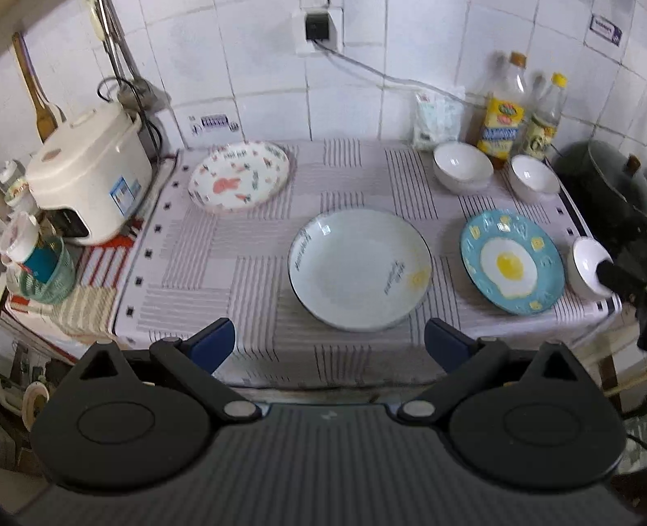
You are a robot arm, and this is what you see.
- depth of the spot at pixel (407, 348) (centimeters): 38.9
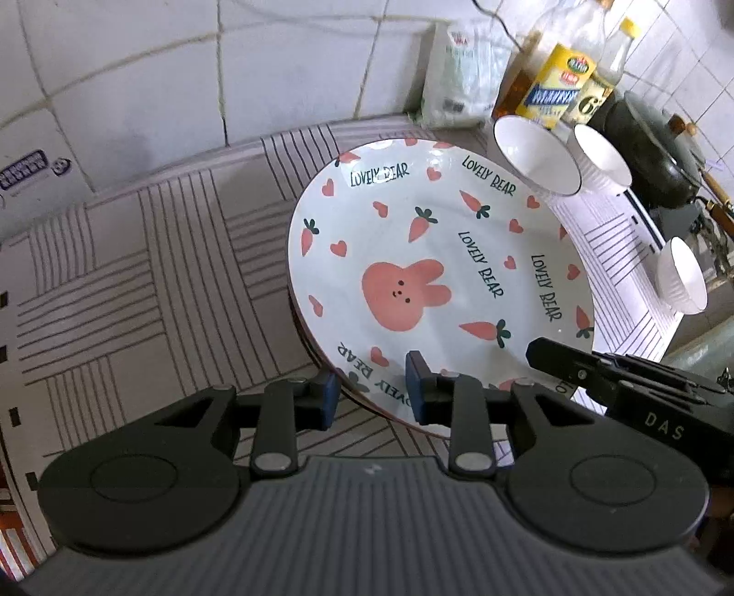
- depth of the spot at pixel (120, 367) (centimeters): 20.6
